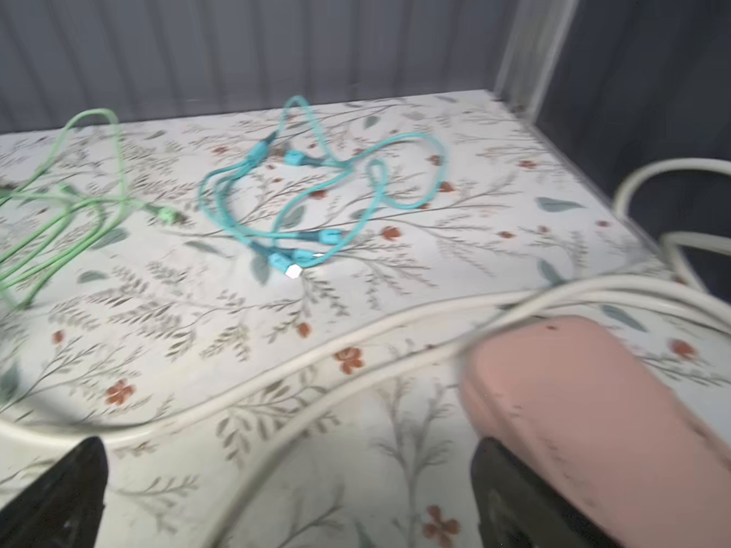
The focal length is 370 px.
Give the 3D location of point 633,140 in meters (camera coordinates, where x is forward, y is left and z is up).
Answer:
(0.370, -0.229, 0.111)

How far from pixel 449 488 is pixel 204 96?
45.2cm

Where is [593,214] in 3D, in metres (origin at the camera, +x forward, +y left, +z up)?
(0.312, -0.165, 0.043)

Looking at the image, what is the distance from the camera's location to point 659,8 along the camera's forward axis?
1.096 ft

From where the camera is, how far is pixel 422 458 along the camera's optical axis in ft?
0.598

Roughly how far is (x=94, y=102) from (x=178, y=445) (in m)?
0.437

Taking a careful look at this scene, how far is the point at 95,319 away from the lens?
0.686 feet

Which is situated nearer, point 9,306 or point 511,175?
point 9,306

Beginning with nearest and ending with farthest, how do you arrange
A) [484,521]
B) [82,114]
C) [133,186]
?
1. [484,521]
2. [133,186]
3. [82,114]

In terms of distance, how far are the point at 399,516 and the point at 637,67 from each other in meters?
0.388

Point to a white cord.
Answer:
(295, 366)

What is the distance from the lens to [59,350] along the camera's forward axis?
0.192m

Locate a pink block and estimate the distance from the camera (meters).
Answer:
(607,439), 0.167 meters

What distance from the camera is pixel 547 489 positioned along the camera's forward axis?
84 mm

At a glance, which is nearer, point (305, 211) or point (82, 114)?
point (305, 211)

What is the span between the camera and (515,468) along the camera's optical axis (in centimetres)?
8.9

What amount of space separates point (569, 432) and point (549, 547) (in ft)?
0.332

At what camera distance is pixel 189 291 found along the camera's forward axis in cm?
23.0

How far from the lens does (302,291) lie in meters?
0.239
